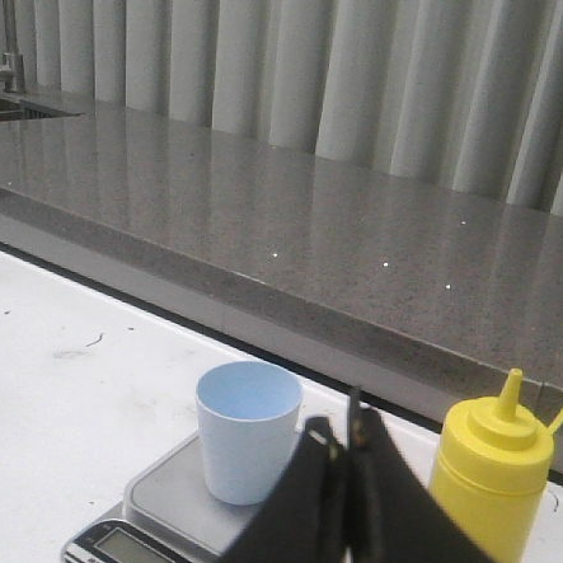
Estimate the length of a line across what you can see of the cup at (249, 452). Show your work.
Physical size: about 10.2 cm
Edges: (249, 361), (249, 505)
Size in the image = 505 - 361 = 144 px
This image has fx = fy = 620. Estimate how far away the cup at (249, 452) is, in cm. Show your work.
Distance from the camera = focal length * physical size / size in the image = 620 * 10.2 / 144 = 43.9 cm
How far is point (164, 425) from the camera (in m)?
0.588
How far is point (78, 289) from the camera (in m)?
0.827
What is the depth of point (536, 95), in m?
1.088
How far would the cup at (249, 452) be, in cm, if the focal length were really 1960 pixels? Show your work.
Distance from the camera = focal length * physical size / size in the image = 1960 * 10.2 / 144 = 138.8 cm
